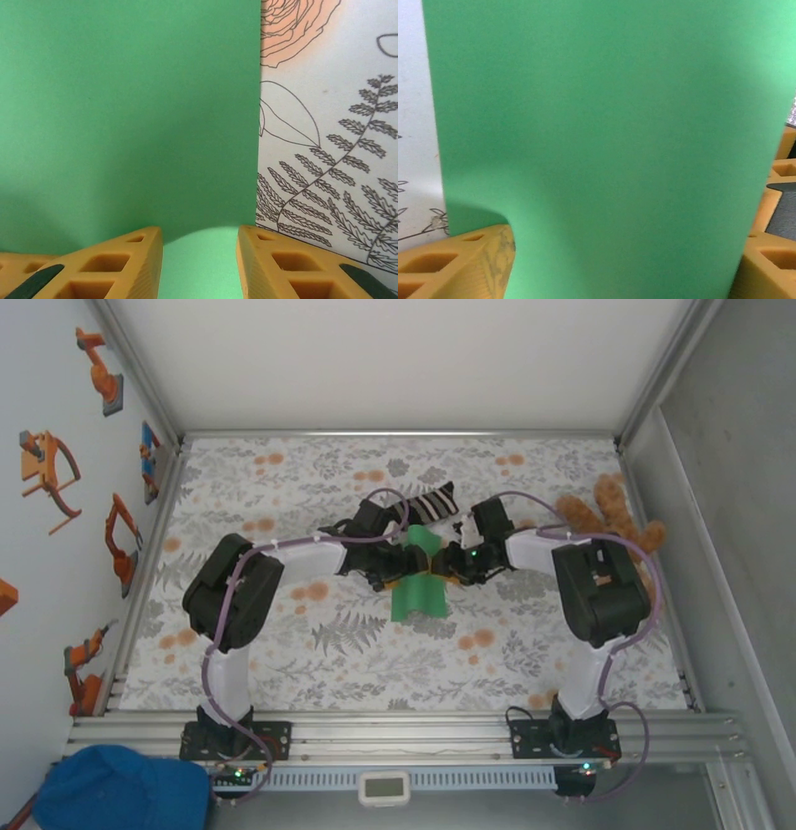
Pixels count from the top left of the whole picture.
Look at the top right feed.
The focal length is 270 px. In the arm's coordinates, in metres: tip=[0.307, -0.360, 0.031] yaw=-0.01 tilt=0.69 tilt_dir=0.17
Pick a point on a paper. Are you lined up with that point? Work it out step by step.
Paper: pixel (604, 111)
Spot straight below the gripper: (607, 236)
Error right in the image: about 0.000 m
Error up in the image: about 0.045 m
Image right, in the arm's axes = (cos(yaw), sin(yaw)) = (cos(-0.01), sin(-0.01)) = (1.000, -0.010)
Image up, in the arm's axes = (-sin(yaw), cos(yaw)) = (0.010, 1.000)
Move = error right * image right + error up * image up = 0.000 * (1.000, -0.010) + 0.045 * (0.010, 1.000) = (0.000, 0.045) m
New position = tip + move = (0.307, -0.360) + (0.000, 0.045) = (0.307, -0.315) m
Length of the move = sqrt(0.000^2 + 0.045^2) = 0.045 m
Lined up (within 0.02 m)? 0.045 >= 0.02, so no
